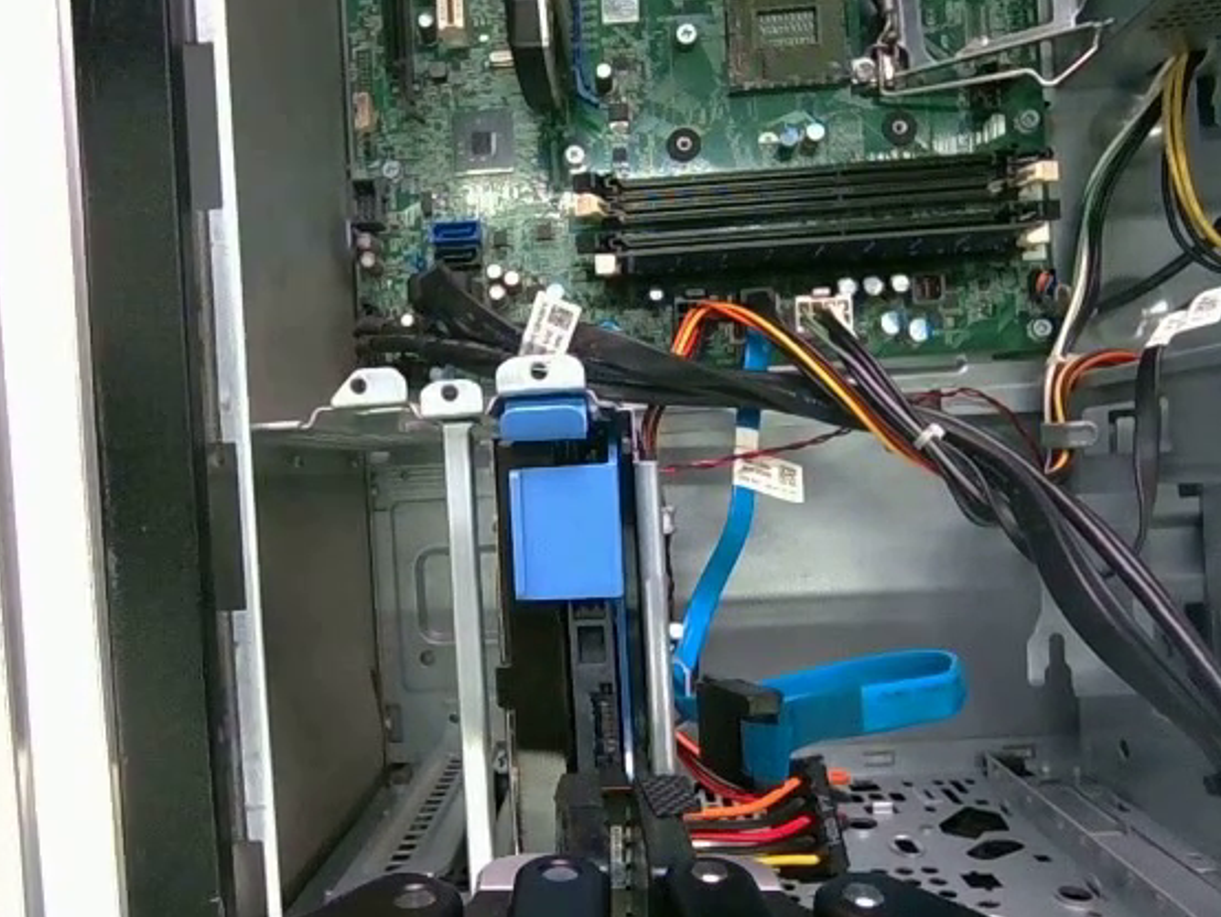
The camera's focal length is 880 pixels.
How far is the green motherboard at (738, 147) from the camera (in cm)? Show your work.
Actual span ~ 24.4 cm
Endpoints: (353, 147), (1043, 147)
Apparent span = 1043 - 353 = 690 px
Distance = focal length * actual span / apparent span = 880 * 24.4 / 690 = 31.1 cm
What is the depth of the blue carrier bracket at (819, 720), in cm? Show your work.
Actual span ~ 5.6 cm
Endpoints: (699, 736), (963, 702)
Apparent span = sqrt((963 - 699)**2 + (736 - 702)**2) = 266 px
Distance = focal length * actual span / apparent span = 880 * 5.6 / 266 = 18.5 cm
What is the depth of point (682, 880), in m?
0.11
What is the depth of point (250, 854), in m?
0.17
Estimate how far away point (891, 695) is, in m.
0.19
